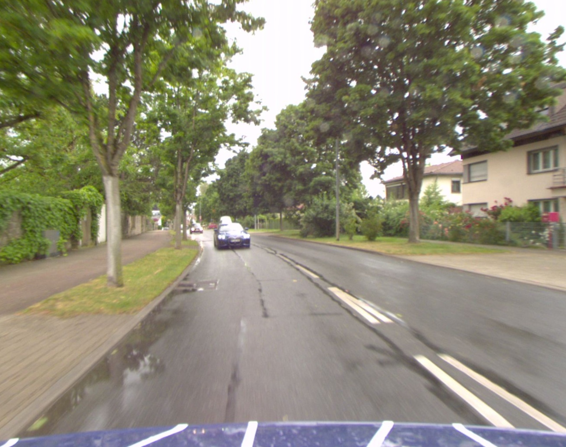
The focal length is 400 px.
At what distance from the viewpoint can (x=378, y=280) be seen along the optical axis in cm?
1025

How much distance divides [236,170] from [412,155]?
52041mm

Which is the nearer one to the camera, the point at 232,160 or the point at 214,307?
the point at 214,307

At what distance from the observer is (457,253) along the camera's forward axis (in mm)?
15823

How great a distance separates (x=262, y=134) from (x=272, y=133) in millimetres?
1152

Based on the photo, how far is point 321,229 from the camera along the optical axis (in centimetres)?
2790

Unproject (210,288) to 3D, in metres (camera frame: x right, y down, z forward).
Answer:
(-1.87, 1.63, 9.93)

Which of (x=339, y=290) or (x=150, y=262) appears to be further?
(x=150, y=262)

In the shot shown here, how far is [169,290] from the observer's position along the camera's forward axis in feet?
31.0

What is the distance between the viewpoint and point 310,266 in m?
13.6

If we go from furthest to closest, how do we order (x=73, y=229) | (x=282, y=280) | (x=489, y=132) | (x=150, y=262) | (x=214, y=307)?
(x=489, y=132), (x=73, y=229), (x=150, y=262), (x=282, y=280), (x=214, y=307)

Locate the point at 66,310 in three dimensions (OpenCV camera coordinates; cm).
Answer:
(-388, 155, 684)

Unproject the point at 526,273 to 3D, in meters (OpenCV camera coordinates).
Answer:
(6.09, 1.25, 10.64)

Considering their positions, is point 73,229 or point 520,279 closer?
point 520,279

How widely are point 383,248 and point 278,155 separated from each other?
16885 mm

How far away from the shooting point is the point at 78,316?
655 centimetres

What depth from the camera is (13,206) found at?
1160cm

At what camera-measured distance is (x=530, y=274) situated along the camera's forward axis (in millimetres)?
10392

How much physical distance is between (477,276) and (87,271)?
10.7 metres

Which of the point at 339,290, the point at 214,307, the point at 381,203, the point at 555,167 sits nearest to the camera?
the point at 214,307

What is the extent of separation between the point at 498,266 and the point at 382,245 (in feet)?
27.5

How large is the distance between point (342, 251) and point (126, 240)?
1526 centimetres

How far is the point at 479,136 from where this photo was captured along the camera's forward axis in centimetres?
1857
